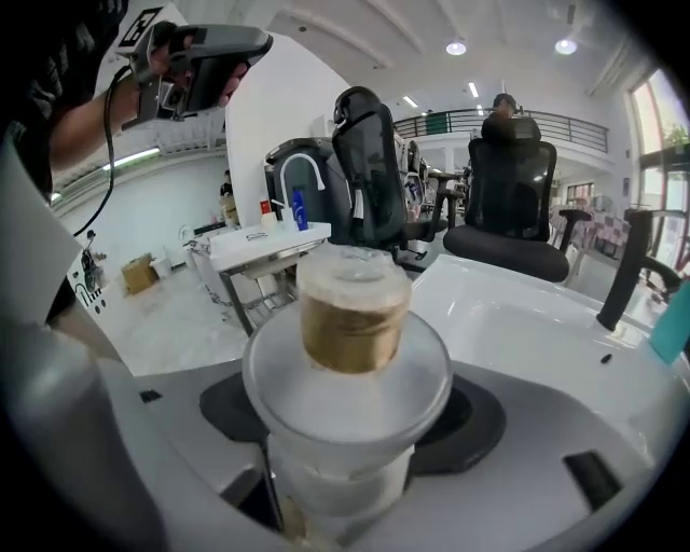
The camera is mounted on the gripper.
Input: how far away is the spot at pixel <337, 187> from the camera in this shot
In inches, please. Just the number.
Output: 44.0
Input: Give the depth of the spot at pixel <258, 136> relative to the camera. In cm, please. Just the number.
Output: 99.9
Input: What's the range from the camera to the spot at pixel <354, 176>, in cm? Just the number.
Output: 89.1
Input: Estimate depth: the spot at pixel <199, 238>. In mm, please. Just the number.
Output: 1064
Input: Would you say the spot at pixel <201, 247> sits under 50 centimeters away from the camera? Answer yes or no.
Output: no
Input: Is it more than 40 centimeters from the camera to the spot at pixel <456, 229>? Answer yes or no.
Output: yes
